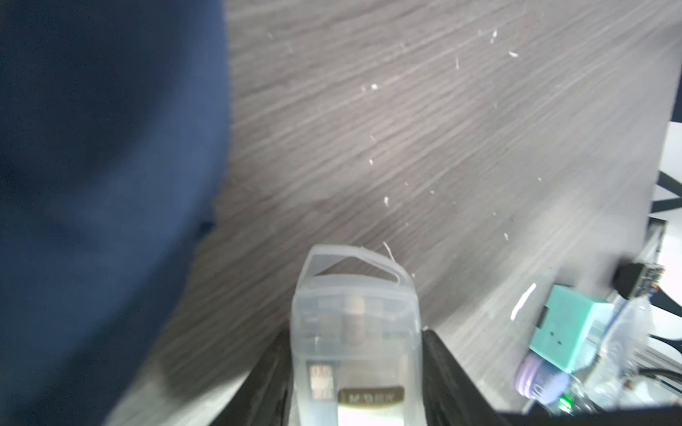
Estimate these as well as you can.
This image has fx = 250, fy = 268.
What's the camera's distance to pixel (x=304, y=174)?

8.6 centimeters, roughly.

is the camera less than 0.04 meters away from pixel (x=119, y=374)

No.

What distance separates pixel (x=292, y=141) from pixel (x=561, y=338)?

~26.7 centimeters

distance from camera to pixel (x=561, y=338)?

About 20.4 centimeters.

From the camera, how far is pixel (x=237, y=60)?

6.9 centimeters.

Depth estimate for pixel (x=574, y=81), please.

Looks like 14.6 centimeters.

